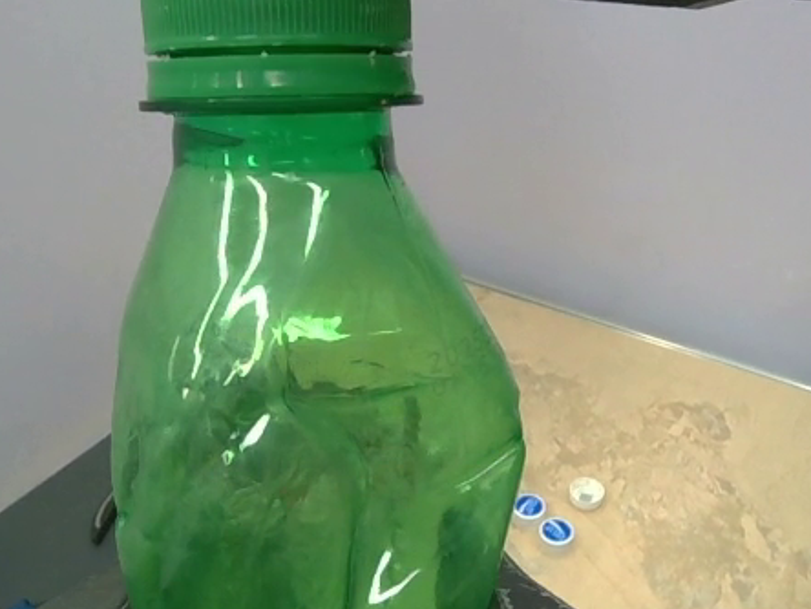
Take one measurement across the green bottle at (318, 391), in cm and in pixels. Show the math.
Real size ≈ 5.1 cm
Opposite edges: (115, 391), (517, 391)
Size in pixels = 517 - 115 = 402 px
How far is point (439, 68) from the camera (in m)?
0.918
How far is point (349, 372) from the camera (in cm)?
9.0
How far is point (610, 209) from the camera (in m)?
0.881
